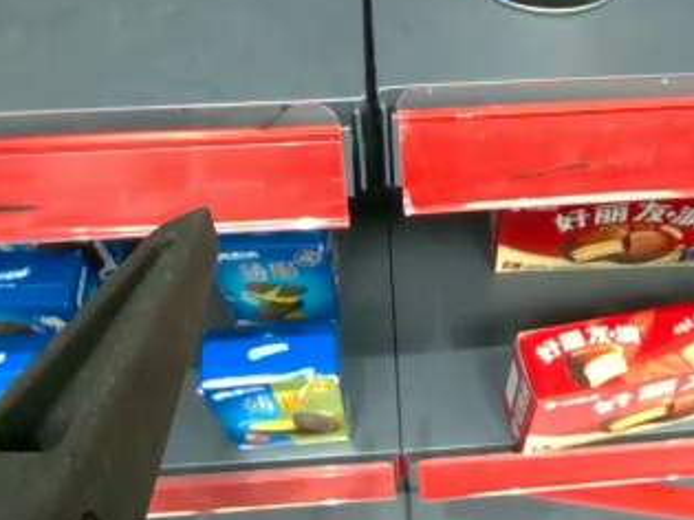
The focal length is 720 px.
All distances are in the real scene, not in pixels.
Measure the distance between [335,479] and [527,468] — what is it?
15.9 centimetres

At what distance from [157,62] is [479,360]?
42.7 centimetres

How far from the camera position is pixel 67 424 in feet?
0.281

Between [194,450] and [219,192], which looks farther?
[194,450]

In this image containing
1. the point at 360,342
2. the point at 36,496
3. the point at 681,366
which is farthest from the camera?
the point at 360,342

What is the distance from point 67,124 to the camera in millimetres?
280

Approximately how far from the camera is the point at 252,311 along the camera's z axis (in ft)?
2.053

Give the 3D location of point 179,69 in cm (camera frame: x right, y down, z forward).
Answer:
(-6.3, -7.3, 28.7)

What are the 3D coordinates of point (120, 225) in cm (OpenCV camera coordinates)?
(-8.7, -1.3, 29.5)

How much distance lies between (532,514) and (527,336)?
472 mm

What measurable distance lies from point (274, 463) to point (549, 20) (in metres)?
0.426

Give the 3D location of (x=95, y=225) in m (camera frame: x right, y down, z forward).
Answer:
(-0.096, -0.013, 0.295)

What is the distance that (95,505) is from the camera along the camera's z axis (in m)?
0.085

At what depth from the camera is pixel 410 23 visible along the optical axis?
296 millimetres

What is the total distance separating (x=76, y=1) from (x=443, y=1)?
151 millimetres

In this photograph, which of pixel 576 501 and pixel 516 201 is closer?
pixel 516 201

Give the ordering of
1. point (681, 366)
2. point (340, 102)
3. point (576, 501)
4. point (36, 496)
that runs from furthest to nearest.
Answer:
point (576, 501) > point (681, 366) > point (340, 102) > point (36, 496)

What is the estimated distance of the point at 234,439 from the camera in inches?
22.99

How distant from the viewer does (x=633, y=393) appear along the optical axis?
513 millimetres

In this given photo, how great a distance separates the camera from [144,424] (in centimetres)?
9.8

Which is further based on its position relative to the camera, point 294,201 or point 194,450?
point 194,450

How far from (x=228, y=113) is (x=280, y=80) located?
2.4 centimetres

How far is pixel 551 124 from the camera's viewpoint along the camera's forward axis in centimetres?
26.7
